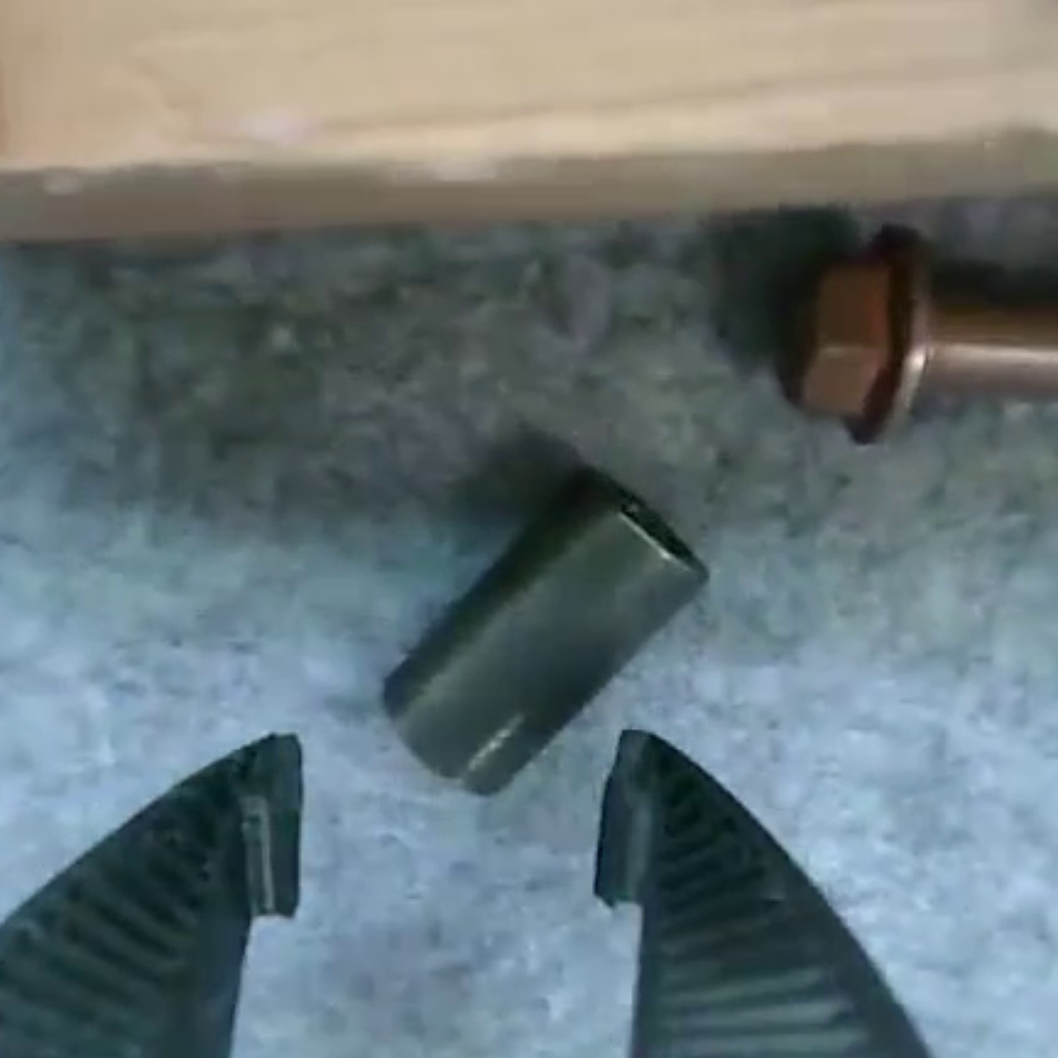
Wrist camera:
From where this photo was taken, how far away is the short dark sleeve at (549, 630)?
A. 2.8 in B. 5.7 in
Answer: B
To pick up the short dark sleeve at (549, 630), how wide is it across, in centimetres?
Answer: 2.1 cm
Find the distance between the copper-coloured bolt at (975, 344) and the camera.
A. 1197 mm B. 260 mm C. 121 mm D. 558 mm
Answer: C
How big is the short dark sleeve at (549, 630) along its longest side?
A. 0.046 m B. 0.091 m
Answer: A
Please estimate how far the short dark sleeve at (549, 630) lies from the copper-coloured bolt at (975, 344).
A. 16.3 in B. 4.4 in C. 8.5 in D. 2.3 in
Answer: D
